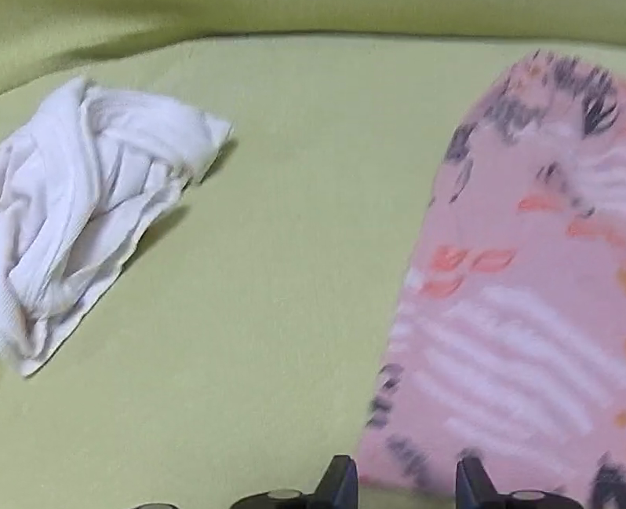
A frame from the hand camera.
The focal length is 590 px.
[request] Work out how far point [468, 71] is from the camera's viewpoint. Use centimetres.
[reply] 42.7
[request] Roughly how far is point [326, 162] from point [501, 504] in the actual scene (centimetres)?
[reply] 26.5
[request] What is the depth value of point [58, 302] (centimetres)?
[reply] 27.2
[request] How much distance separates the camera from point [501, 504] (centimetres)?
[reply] 9.9
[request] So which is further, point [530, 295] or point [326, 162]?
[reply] point [326, 162]
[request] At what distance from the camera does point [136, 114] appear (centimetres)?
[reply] 33.1
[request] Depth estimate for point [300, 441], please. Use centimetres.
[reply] 20.7
